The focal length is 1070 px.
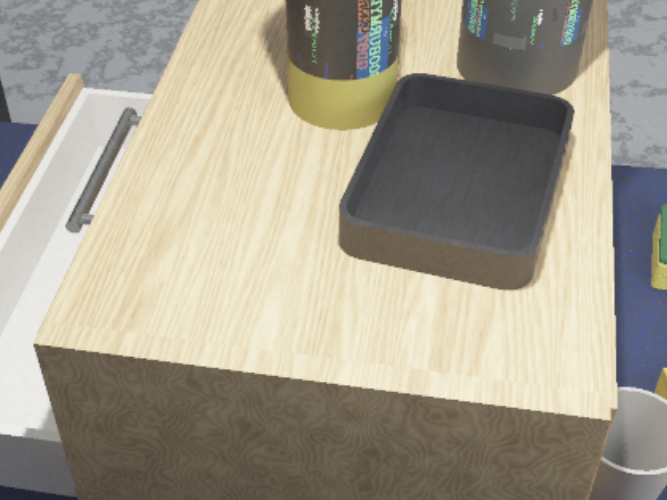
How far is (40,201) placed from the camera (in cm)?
90.9

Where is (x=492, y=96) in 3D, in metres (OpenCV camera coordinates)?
(0.107, -0.103, 0.728)

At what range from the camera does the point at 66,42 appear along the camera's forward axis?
8.215 ft

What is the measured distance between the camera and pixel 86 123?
100.1 cm

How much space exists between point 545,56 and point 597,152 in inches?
3.01

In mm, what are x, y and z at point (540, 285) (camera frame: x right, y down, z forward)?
(120, 21, 626)

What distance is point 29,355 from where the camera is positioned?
83.9cm

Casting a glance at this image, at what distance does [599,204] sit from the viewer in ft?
2.228

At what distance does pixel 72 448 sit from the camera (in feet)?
2.143

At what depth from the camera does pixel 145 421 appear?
621mm

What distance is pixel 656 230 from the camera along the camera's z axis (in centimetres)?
95.7
